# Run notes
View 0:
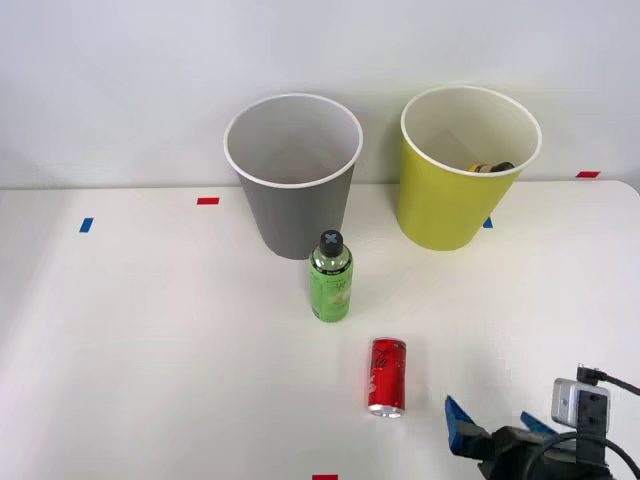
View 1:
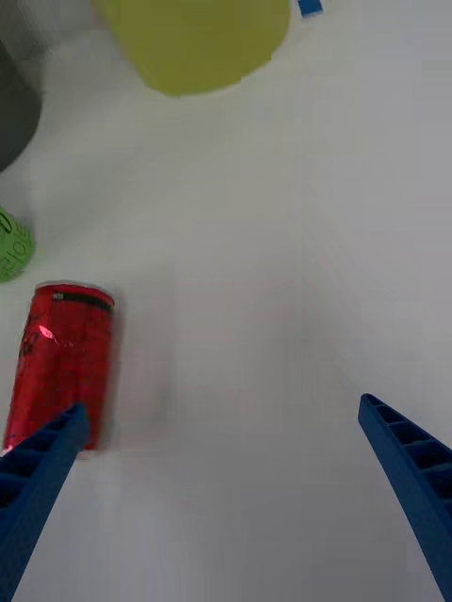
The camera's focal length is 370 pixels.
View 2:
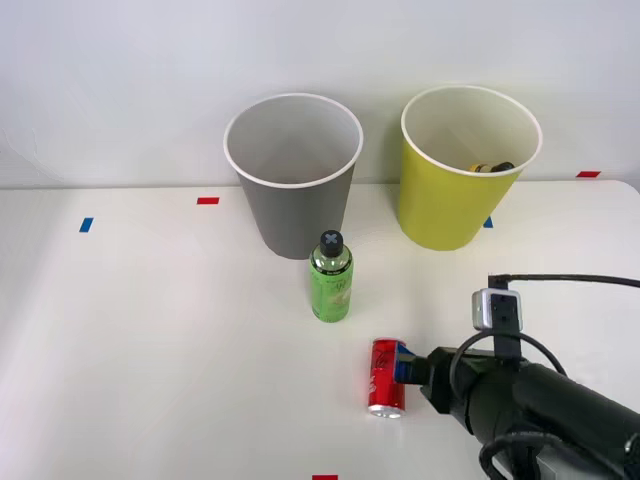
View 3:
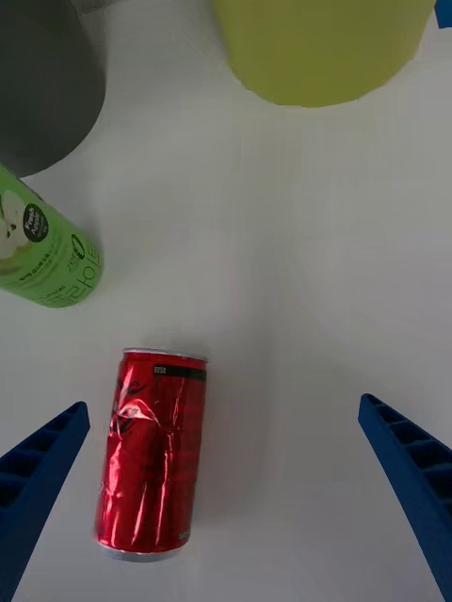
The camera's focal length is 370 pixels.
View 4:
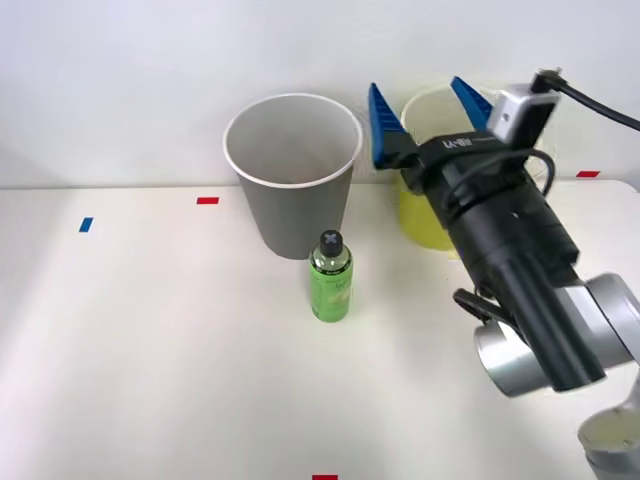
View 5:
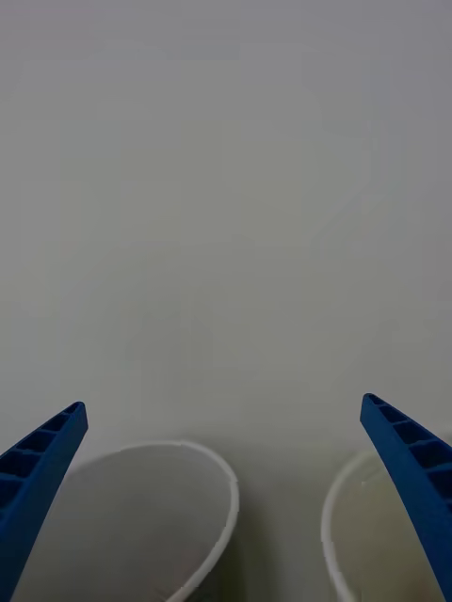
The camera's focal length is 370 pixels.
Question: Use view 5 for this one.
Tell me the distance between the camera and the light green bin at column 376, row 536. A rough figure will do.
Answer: 25 cm

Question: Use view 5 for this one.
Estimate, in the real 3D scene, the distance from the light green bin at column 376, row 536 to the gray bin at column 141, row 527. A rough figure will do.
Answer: 22 cm

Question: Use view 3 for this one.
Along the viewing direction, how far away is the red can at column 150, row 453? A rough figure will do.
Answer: 19 cm

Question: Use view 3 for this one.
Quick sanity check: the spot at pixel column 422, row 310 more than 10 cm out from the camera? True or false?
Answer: true

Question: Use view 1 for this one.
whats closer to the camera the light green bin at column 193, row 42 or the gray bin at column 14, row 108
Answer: the light green bin

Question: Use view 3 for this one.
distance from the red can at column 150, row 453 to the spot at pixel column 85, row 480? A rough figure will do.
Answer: 9 cm

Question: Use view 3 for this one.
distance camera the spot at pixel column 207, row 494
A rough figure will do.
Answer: 23 cm

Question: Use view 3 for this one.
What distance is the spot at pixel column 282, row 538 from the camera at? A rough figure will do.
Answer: 21 cm

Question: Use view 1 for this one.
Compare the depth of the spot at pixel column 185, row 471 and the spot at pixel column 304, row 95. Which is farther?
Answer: the spot at pixel column 304, row 95

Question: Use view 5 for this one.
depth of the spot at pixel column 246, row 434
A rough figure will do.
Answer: 35 cm

